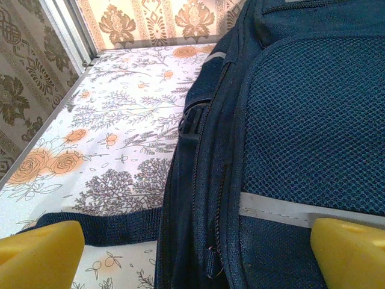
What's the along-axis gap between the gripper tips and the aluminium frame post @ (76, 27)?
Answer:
About 37.9 cm
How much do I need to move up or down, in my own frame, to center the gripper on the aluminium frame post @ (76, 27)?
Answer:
7.9 cm up
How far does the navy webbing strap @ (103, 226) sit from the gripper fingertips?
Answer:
About 11.8 cm
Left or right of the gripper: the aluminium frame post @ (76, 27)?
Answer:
Left
